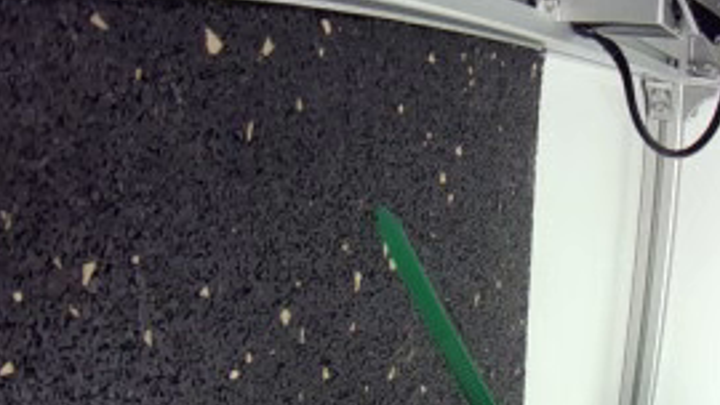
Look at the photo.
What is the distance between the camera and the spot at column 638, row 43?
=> Roughly 424 millimetres from the viewpoint.
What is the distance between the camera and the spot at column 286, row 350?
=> Roughly 204 millimetres from the viewpoint.
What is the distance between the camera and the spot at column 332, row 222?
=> Roughly 217 millimetres from the viewpoint.
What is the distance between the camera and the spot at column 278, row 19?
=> Roughly 185 millimetres from the viewpoint.
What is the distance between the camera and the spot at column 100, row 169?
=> Roughly 145 millimetres from the viewpoint.
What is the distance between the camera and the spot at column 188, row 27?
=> Roughly 160 millimetres from the viewpoint.
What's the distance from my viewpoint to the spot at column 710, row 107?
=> The depth is 597 millimetres.
